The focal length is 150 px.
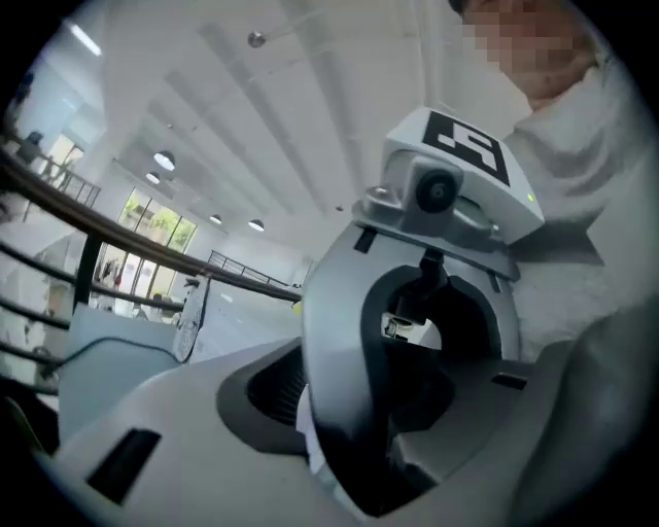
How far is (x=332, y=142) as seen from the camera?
2.241m

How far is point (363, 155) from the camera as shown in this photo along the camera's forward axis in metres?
2.288

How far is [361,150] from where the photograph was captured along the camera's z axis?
222.2cm

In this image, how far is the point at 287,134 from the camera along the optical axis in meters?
2.252

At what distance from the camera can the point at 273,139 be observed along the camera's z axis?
7.774 ft

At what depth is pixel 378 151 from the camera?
2.149 metres

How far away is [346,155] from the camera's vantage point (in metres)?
2.389
